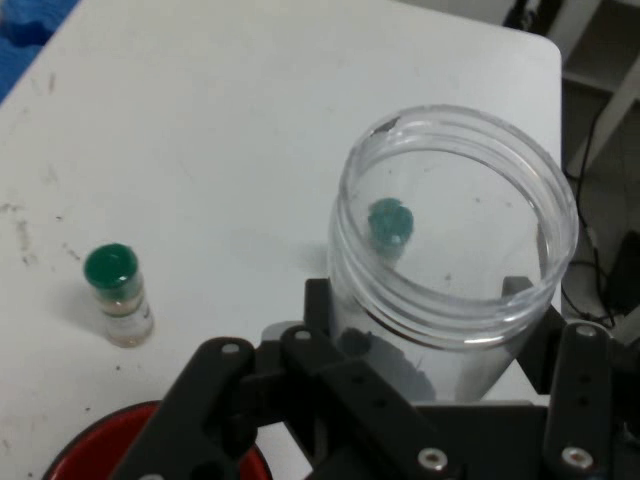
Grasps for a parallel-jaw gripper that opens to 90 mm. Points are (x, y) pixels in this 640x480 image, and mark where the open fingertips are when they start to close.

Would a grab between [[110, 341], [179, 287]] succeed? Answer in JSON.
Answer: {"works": false, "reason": "slips"}

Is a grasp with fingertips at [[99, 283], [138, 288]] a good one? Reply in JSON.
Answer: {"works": false, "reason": "too_narrow"}

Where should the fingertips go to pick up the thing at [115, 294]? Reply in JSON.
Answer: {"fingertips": [[78, 300], [157, 272]]}

